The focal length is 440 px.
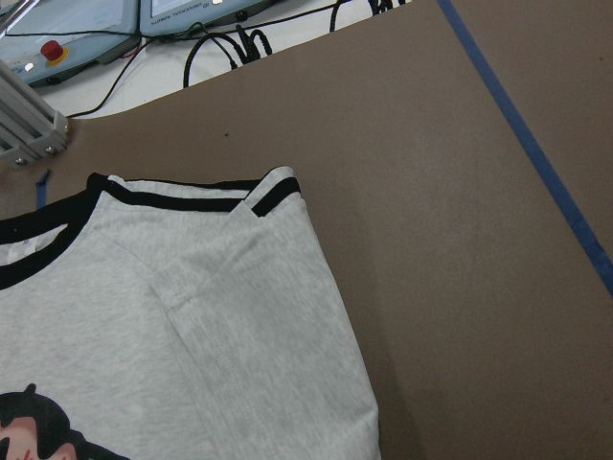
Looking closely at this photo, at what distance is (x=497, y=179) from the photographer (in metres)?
0.300

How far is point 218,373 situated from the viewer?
279mm

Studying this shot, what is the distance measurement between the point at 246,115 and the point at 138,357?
0.217 meters

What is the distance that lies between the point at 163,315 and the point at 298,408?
0.120m

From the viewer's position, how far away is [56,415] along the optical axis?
29.9 cm

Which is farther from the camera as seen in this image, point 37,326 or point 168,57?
point 168,57

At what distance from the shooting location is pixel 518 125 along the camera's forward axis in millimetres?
316

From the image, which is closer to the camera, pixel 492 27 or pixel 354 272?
pixel 354 272

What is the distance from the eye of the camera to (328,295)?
268 mm

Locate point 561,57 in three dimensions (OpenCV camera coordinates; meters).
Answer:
(0.192, -0.129, 0.334)

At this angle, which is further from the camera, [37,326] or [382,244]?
[37,326]

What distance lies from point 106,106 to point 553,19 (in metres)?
0.550

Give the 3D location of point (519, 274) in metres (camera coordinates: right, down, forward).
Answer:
(0.128, 0.028, 0.267)

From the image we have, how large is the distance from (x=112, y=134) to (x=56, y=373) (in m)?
0.221

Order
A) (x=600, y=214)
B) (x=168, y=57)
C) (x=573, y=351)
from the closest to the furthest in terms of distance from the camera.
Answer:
(x=573, y=351)
(x=600, y=214)
(x=168, y=57)

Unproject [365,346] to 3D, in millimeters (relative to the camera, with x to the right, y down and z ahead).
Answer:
(35, 72, 270)

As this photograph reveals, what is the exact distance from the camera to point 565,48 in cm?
33.7

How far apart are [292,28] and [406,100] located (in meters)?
0.309

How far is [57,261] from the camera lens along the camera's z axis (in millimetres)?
363

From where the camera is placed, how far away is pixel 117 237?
14.01 inches

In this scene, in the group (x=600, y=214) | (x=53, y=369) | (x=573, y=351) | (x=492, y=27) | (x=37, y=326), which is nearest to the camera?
(x=573, y=351)

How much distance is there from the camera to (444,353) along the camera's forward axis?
25.6 centimetres

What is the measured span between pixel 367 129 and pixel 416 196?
74 mm
